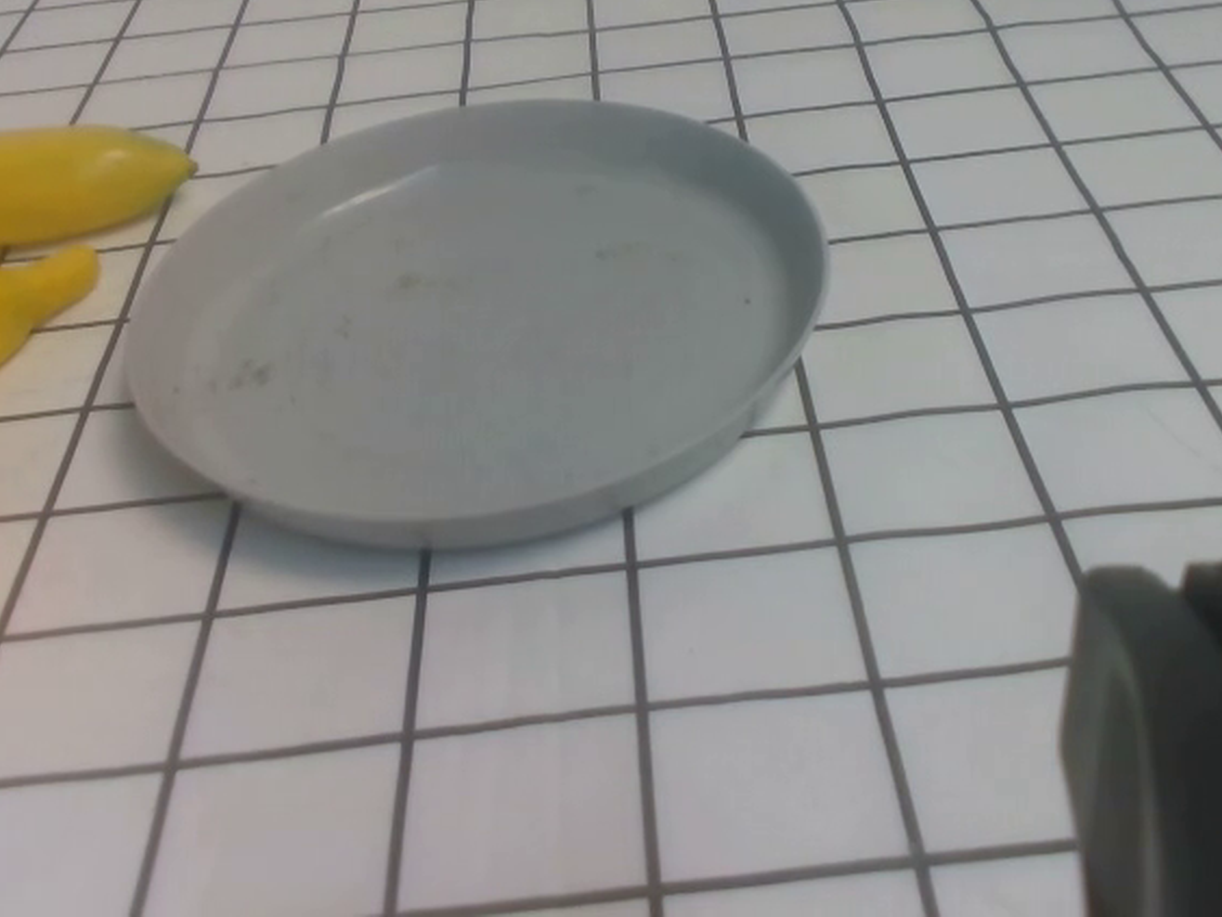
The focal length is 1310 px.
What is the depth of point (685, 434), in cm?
32.6
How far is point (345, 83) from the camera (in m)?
0.495
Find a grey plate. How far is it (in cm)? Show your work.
Pixel: (479, 313)
Edge pixels: (130, 392), (826, 261)
Size in the image = sqrt((826 - 130)^2 + (392 - 261)^2) = 708 px
Physical size: about 18.4 cm
Depth = focal length * physical size / size in the image = 1310 * 18.4 / 708 = 34.0 cm
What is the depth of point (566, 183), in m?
0.418
